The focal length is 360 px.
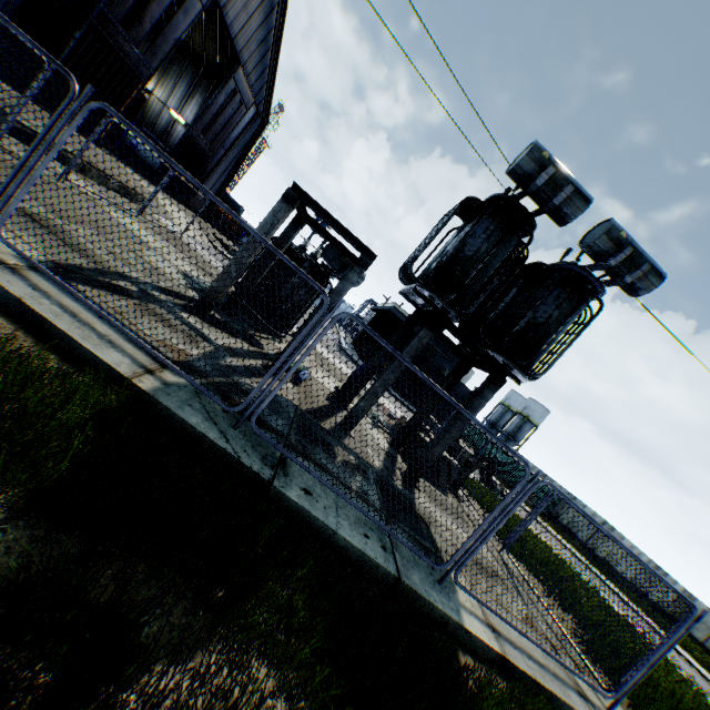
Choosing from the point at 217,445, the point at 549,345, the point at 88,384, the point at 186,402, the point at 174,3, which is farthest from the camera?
the point at 174,3

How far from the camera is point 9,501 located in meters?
2.12

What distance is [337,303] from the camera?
457cm

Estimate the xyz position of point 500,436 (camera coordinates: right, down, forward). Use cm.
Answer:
(2539, 1419, 6178)

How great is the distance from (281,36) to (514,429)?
5898 centimetres

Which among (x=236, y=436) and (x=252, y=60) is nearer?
(x=236, y=436)

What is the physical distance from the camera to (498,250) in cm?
827

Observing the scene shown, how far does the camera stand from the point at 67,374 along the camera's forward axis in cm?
318

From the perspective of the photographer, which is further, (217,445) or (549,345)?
(549,345)

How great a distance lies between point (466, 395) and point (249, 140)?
107ft

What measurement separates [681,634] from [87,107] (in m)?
11.1

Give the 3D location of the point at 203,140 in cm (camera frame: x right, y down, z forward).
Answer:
(-1164, -1650, 2728)

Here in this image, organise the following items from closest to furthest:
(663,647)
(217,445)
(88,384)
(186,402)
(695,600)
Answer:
1. (88,384)
2. (217,445)
3. (186,402)
4. (663,647)
5. (695,600)

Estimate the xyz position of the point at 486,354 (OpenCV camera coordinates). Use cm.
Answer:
(321, -1, 866)

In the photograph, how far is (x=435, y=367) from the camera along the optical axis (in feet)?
117

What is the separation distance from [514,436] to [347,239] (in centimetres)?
6099

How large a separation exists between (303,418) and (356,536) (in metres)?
2.93

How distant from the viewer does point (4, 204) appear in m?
4.17

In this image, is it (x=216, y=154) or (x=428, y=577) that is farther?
(x=216, y=154)

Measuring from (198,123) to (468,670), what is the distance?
32027 millimetres

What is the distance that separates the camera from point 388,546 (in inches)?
199

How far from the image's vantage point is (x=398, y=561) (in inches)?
191

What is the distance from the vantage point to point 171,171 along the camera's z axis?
502 inches
